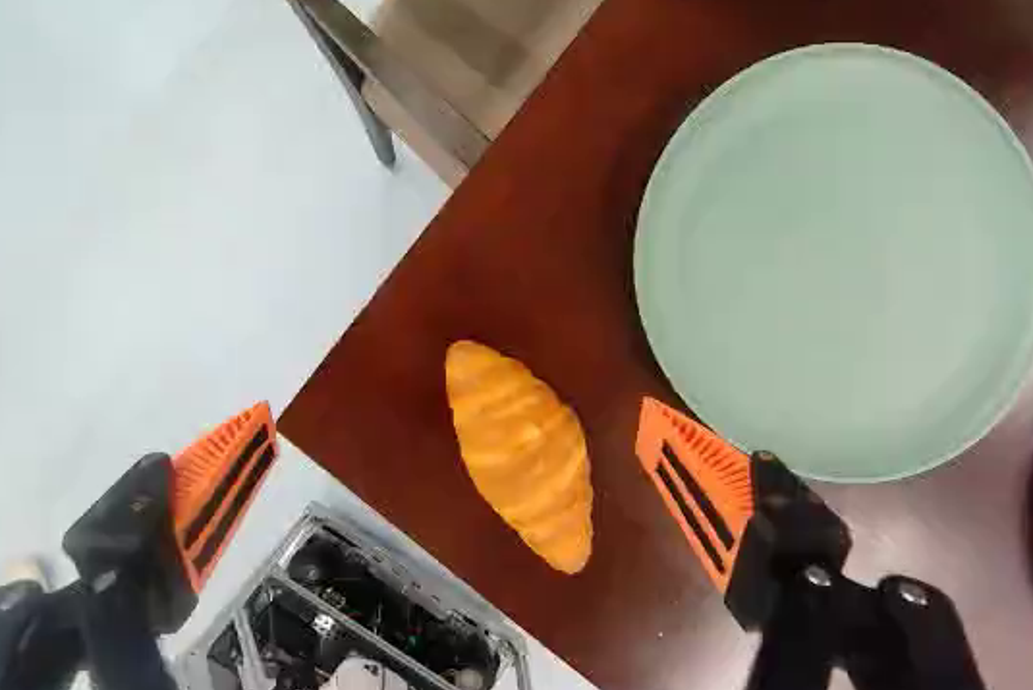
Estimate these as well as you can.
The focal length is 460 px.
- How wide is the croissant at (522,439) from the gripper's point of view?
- 6.4 cm.
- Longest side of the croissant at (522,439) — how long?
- 11.9 cm.
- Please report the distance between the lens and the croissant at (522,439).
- 24.5 cm.
